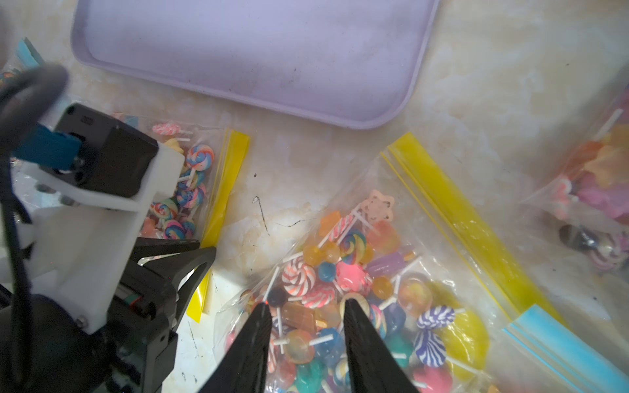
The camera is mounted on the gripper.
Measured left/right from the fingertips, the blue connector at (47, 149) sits eleven centimetres left.
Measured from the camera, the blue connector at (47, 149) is nine centimetres away.
